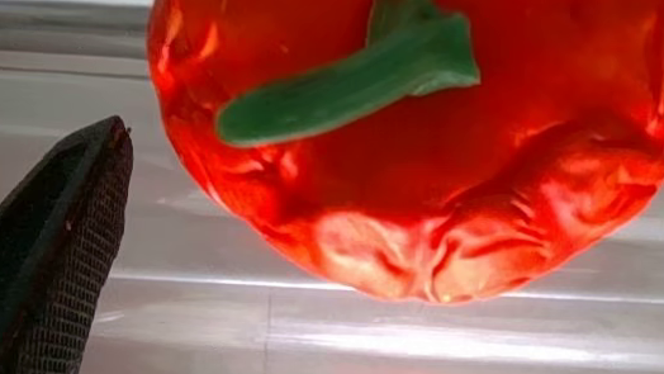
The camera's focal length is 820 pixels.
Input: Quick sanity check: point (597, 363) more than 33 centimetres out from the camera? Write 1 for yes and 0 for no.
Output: 0
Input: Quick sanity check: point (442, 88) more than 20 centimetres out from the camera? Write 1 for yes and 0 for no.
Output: 0
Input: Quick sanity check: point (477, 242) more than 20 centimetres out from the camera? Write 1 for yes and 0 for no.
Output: 0
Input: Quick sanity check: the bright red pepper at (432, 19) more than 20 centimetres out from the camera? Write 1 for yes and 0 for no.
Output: 0
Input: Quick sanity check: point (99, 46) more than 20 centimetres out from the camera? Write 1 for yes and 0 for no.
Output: 0
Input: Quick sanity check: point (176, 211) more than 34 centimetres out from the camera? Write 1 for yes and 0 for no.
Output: 0
